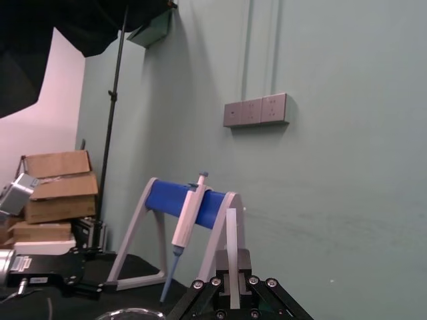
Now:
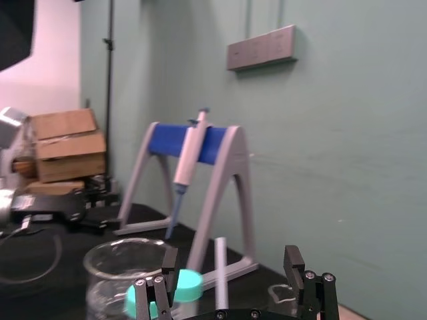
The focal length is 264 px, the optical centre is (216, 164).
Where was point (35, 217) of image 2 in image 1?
[30, 280]
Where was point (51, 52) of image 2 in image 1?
[54, 94]
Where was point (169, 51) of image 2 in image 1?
[169, 103]
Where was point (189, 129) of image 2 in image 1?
[189, 192]
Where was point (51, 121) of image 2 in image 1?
[46, 162]
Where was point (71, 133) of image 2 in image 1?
[64, 174]
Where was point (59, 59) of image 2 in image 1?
[60, 101]
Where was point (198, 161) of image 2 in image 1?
[195, 222]
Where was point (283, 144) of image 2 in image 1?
[276, 200]
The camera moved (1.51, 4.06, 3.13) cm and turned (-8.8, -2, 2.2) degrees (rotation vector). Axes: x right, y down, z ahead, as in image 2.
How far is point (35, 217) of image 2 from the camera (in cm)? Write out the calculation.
Same point in image 1: (30, 280)
Lens distortion: small
With the camera's turn undone = (30, 280) rotated by (8.8, 2, -2.2) degrees = (56, 239)
Shift in y = 239 - 217 = 22 px
Pixels from centre = 239 - 164 = 75 px
Depth = (focal length · move down - pixels from centre · move ahead) / shift = (264 · 4.06 - 75 · 3.13) / 22 = (1071.84 - 234.75) / 22 = 837.09 / 22 = 38.0 cm
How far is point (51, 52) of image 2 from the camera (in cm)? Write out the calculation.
Same point in image 1: (54, 94)
Lens distortion: small
With the camera's turn undone = (54, 94) rotated by (8.8, 2, -2.2) degrees = (55, 57)
Shift in y = 57 - 52 = 5 px, too small to triangulate
Depth ≈ 224.7 cm
